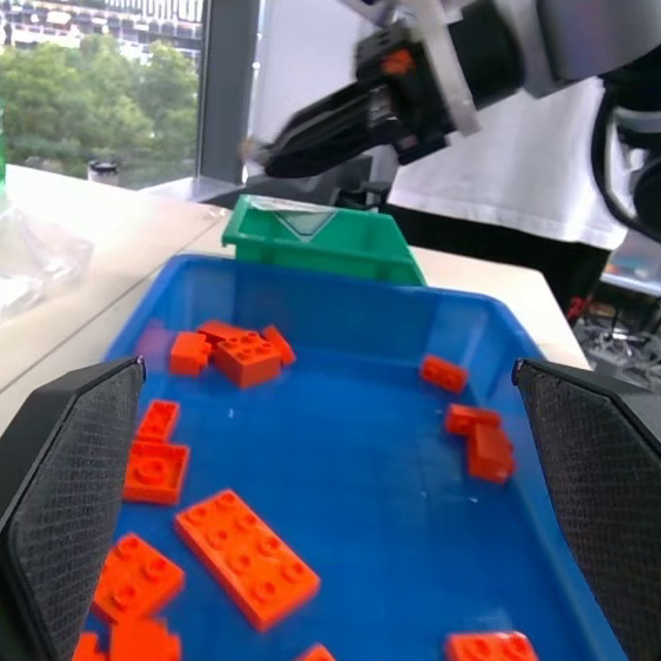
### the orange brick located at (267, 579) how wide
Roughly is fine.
0.03 m

